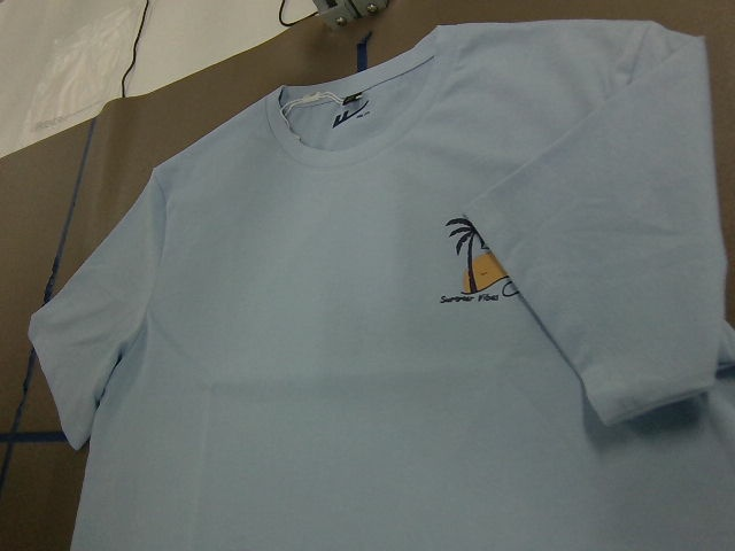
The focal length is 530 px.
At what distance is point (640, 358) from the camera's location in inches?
11.09

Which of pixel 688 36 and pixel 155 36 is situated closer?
pixel 688 36

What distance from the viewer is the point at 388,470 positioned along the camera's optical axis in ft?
1.12

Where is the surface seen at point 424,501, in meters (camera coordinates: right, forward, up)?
(0.034, 0.324, -0.139)

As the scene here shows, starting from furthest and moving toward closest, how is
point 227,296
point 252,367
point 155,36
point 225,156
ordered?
point 155,36
point 225,156
point 227,296
point 252,367

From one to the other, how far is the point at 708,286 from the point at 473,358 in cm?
13.6

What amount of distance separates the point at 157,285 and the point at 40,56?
899mm

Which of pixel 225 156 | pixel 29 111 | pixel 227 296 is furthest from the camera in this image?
pixel 29 111

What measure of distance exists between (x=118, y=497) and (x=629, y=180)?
1.499 feet

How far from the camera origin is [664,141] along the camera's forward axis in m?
0.32

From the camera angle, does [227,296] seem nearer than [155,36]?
Yes

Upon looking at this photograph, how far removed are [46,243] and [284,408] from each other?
0.42 meters

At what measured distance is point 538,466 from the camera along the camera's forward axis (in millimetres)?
300

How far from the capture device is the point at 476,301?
352 millimetres

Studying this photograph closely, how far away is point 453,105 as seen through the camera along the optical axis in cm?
41.8

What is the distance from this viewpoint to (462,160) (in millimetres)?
396

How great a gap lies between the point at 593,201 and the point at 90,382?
465 millimetres

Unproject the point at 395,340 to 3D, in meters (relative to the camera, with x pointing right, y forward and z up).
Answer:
(0.019, 0.370, -0.046)

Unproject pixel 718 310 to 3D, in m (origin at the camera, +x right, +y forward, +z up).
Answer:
(0.180, 0.272, -0.019)

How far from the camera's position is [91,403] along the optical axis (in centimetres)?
49.4

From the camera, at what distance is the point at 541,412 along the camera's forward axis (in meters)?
0.31

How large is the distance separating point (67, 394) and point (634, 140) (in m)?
0.53

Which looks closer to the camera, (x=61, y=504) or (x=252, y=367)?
(x=252, y=367)
